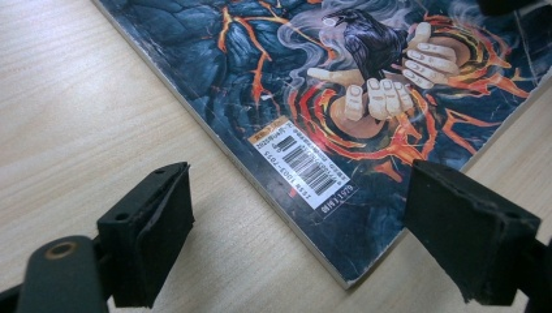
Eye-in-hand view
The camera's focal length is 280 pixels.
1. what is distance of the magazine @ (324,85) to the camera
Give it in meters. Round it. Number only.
0.14
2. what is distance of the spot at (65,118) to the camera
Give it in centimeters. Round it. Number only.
13
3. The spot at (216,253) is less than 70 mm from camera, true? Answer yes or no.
no
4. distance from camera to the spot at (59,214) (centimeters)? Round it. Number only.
10
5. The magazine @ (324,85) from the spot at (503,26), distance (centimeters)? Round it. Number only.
12
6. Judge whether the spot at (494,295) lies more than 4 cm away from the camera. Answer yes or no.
yes
